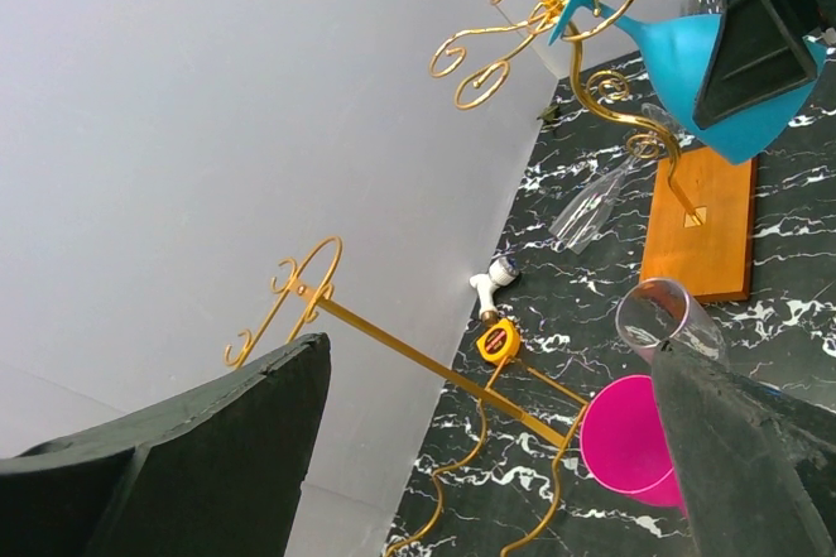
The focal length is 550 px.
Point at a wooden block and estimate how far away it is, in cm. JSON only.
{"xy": [698, 257], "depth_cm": 59.8}
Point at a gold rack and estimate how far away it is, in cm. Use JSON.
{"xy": [316, 296], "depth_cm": 42.0}
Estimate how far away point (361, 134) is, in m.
0.73
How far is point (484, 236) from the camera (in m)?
0.88
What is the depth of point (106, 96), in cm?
53.6
